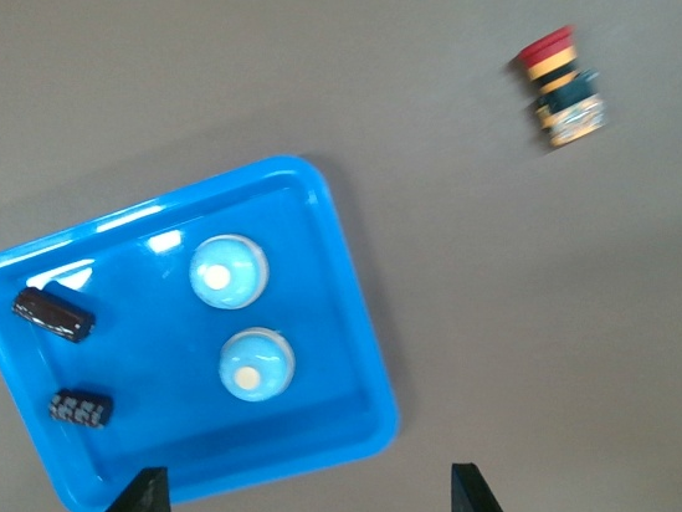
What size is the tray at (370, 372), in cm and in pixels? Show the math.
Real span: about 32.2 cm
Edge pixels: (18, 407), (362, 292)
Apparent span = sqrt((362 - 18)^2 + (407 - 292)^2) = 363 px
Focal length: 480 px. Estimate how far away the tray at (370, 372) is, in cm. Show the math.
Depth = focal length * real span / apparent span = 480 * 32.2 / 363 = 42.6 cm
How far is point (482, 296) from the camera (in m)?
0.412
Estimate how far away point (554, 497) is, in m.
0.444
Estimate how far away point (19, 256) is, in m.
0.399
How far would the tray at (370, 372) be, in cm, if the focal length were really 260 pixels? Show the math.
Depth = focal length * real span / apparent span = 260 * 32.2 / 363 = 23.1 cm
